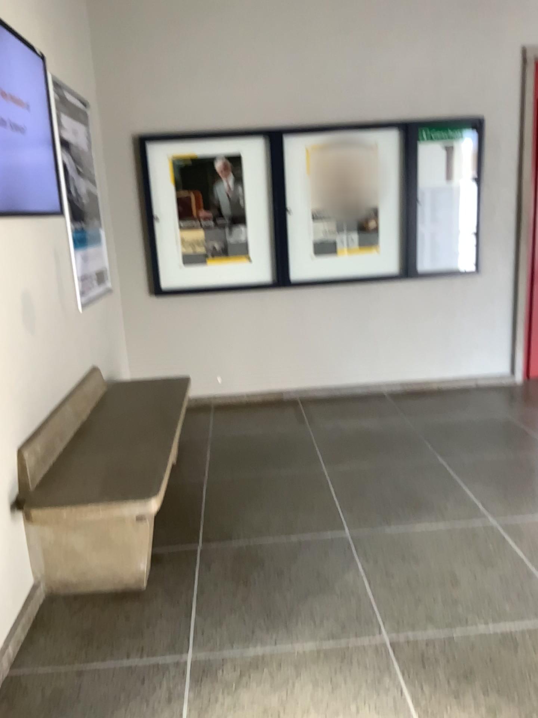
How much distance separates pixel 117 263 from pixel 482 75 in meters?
2.93

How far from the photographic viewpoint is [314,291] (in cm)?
458

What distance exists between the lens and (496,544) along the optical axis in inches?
103

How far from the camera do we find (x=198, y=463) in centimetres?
362

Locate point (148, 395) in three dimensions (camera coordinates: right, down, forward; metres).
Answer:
(-0.70, 0.22, 3.49)

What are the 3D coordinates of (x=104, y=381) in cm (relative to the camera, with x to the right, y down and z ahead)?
(-102, 15, 371)

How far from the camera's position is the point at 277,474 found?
3.42 metres

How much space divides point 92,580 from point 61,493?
1.36ft

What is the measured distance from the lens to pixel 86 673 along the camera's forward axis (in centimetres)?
200

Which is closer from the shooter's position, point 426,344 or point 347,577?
point 347,577

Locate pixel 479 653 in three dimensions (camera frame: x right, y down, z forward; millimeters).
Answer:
(697, 988, 2008)

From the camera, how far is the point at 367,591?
7.71 ft

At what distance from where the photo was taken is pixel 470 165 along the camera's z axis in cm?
441

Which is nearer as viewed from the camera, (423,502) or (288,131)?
(423,502)

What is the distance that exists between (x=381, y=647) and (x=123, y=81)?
12.6ft

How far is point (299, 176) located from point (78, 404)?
2351 mm

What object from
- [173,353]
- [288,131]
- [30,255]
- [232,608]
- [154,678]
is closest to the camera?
[154,678]

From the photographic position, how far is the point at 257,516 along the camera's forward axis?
2.97 metres

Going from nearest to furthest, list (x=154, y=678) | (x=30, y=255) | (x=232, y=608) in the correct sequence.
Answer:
(x=154, y=678) → (x=232, y=608) → (x=30, y=255)

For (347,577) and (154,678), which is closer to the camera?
(154,678)

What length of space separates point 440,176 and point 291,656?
3546 mm

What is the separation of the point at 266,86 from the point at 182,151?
739 millimetres

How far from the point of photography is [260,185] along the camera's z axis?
4359mm
